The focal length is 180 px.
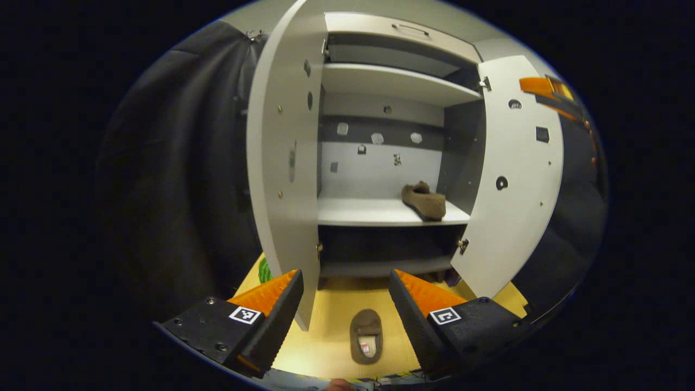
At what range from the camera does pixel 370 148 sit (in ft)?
2.014

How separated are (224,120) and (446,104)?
92.1 cm

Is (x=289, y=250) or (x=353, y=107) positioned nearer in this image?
(x=289, y=250)

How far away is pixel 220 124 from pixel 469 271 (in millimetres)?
1144

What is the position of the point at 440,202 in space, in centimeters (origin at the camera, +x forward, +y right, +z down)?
(38.3, 22.4, 1.2)

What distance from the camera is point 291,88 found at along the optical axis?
166mm

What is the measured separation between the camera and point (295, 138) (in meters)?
0.222

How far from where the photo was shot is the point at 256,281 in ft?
1.790

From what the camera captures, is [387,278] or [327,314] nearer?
[327,314]

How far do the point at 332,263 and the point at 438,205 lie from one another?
1.170 ft

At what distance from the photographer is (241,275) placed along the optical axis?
70.0cm

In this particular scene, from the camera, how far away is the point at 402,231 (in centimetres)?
68.5

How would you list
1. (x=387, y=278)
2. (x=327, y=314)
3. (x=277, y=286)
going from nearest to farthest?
1. (x=277, y=286)
2. (x=327, y=314)
3. (x=387, y=278)

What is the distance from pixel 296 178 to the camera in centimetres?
24.3

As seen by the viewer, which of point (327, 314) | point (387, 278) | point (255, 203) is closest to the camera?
point (255, 203)

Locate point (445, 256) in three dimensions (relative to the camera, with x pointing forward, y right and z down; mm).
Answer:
(511, 341, 230)

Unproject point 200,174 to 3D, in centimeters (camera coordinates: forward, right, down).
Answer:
(54.3, -63.5, -11.4)

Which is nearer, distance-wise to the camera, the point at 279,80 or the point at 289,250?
the point at 279,80

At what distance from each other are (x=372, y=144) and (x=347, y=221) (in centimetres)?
35.5

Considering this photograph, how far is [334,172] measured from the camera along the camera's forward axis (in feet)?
2.152

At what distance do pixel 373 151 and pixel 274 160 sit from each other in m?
0.510

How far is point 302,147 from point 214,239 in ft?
2.260

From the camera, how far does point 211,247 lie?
0.560 meters
